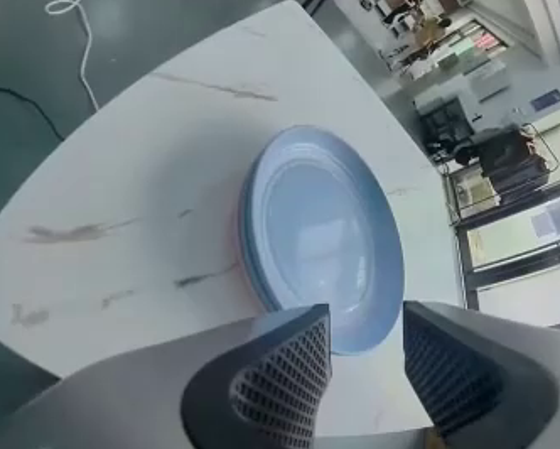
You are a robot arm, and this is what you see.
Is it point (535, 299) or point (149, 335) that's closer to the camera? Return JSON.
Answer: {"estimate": "point (149, 335)"}
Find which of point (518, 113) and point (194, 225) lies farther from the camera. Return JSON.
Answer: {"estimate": "point (518, 113)"}
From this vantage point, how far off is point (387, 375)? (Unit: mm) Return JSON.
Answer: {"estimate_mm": 316}
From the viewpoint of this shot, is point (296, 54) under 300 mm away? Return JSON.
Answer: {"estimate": false}
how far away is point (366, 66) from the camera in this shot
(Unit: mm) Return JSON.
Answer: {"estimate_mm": 2815}
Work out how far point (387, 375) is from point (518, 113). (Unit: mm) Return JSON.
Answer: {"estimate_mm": 4104}
